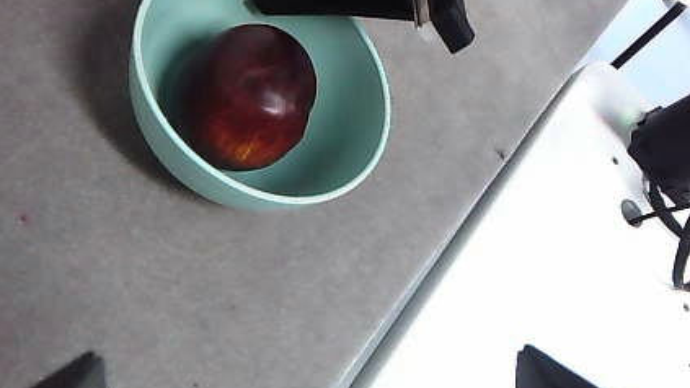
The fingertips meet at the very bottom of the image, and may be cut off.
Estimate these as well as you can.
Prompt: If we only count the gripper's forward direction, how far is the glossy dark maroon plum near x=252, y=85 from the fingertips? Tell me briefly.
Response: Estimated 0.197 m.

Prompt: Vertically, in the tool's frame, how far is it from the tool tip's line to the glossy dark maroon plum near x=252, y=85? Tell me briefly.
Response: Target offset 0.005 m up.

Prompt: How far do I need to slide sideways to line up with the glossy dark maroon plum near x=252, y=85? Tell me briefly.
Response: That's 0.026 m to the left.

